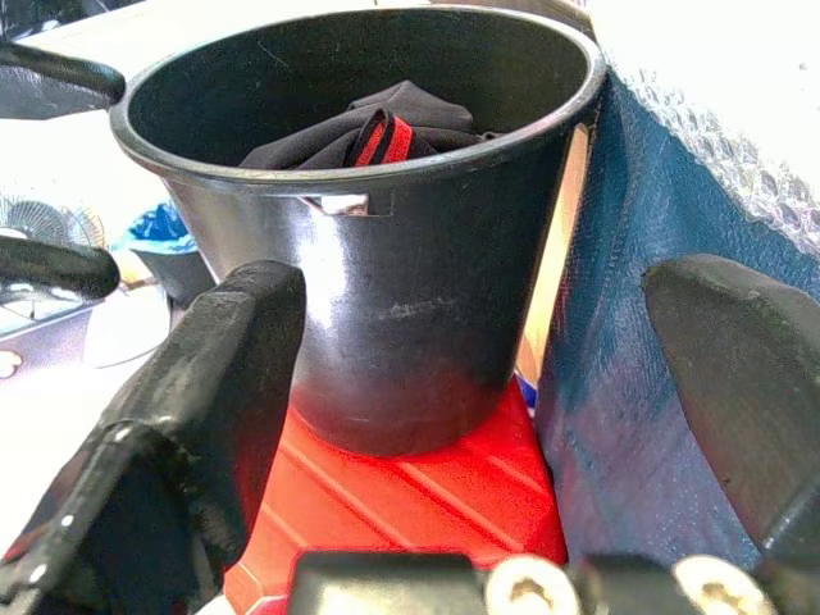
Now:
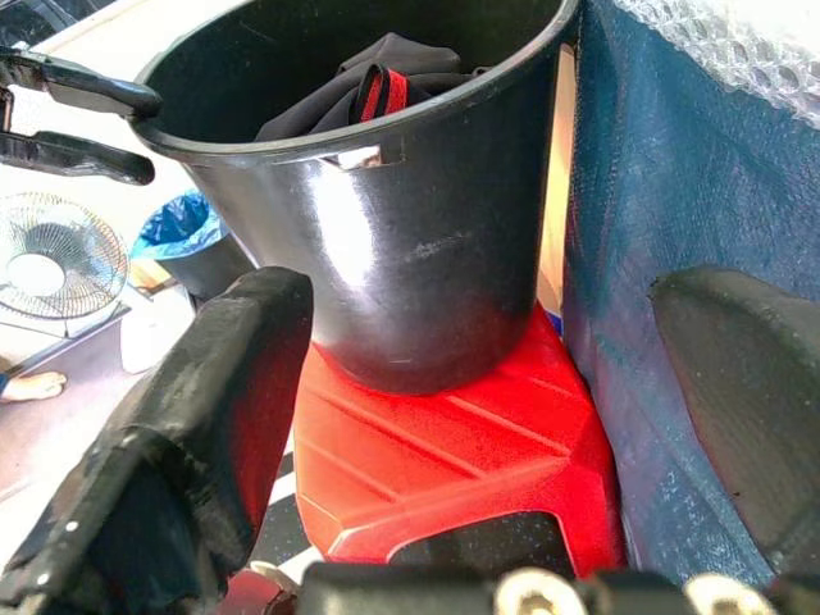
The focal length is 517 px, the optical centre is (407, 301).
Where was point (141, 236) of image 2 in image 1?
[130, 229]
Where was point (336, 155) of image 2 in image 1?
[319, 197]
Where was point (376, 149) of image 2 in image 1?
[362, 198]
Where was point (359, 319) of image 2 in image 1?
[320, 369]
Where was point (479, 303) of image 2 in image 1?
[451, 373]
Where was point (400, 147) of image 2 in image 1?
[389, 201]
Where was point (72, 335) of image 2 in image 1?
[38, 316]
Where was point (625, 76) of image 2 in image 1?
[638, 173]
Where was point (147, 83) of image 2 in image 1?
[144, 86]
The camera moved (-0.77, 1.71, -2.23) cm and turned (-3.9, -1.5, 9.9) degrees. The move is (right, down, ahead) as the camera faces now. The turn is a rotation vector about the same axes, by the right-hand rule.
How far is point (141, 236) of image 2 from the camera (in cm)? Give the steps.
In image 1: (130, 229)
Lens distortion: small
Without the rotation = (130, 229) rotated by (3.9, 1.5, -9.9) degrees = (134, 242)
Parallax in x = 134 − 141 = -7 px, too small to triangulate
Depth ≈ 128.3 cm
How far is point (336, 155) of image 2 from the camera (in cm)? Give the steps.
In image 1: (319, 197)
Lens distortion: small
Without the rotation = (319, 197) rotated by (3.9, 1.5, -9.9) degrees = (312, 176)
Parallax in x = 312 − 336 = -24 px
Pixels from centre = 312 − 407 = -95 px
Depth = (focal length × move right − pixels from centre × move ahead) / parallax = (517 × (-0.77) − (-95) × (-2.23)) / (-24) = (-398.09 − 211.85) / (-24) = -609.94 / (-24) = 25.4 cm
